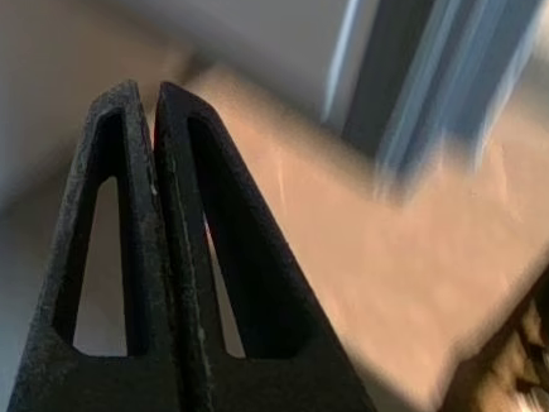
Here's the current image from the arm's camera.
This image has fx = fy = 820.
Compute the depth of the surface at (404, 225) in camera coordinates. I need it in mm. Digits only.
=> 1475
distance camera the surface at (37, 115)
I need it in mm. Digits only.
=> 1187
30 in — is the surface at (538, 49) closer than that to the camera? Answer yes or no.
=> Yes.
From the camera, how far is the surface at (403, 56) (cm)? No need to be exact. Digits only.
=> 38
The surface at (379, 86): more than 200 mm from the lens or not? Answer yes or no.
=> Yes.
